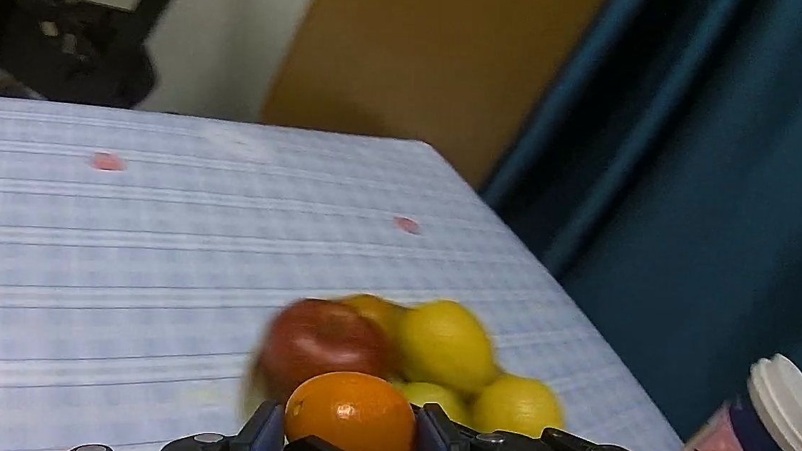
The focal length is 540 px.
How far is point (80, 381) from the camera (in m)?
0.23
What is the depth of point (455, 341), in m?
0.29
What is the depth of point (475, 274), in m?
0.46
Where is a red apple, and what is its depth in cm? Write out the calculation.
Location: (312, 339)
Endpoints: (260, 357), (381, 330)
Size in pixels = sqrt((381 - 260)^2 + (357 - 330)^2) = 124 px
True size: about 5.8 cm
Distance = focal length * true size / size in pixels = 540 * 5.8 / 124 = 25.3 cm
